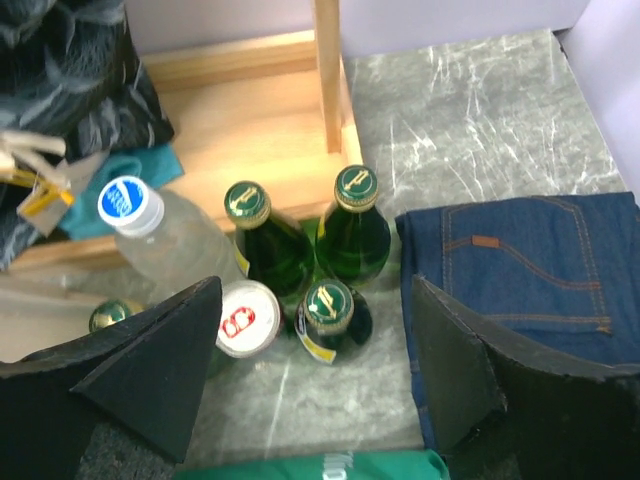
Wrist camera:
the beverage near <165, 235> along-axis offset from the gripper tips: 3.0 inches
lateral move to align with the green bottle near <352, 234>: right: 0.9 inches
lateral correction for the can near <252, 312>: left
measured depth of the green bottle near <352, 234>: 11.4 inches
